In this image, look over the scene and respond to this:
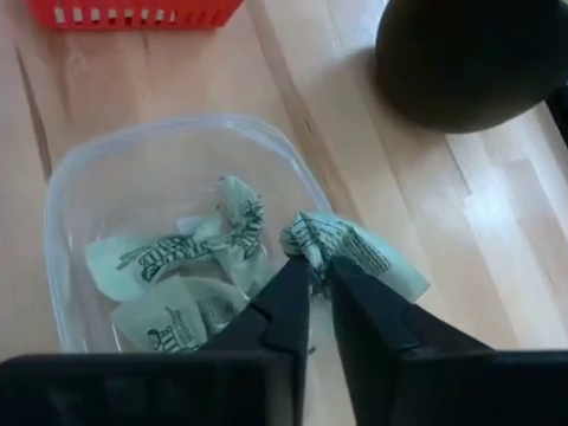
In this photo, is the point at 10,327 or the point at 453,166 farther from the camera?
the point at 453,166

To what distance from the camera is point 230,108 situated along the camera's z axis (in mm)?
202

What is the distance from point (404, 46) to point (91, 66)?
0.16 meters

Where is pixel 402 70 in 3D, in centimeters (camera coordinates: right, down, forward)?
(6.6, -7.9, 21.2)

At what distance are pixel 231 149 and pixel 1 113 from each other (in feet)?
0.32

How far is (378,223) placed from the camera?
0.705 feet

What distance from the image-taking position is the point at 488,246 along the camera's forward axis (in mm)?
241

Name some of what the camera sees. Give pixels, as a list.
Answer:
- wrapper (381, 269)
- clear container (152, 225)

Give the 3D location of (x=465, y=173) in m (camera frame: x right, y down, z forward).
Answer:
(0.121, -0.026, 0.253)

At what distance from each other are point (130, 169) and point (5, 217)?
0.166 feet

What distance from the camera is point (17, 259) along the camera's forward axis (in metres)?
0.15

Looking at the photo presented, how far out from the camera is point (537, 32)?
0.16 m

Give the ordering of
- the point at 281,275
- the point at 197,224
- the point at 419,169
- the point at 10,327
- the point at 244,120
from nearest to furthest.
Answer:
the point at 281,275 → the point at 10,327 → the point at 197,224 → the point at 244,120 → the point at 419,169

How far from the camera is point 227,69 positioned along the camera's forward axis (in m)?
0.21

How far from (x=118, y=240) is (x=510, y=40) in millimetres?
189

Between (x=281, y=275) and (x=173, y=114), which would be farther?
(x=173, y=114)

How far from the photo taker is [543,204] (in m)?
0.27

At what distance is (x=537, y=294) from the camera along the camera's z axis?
245mm
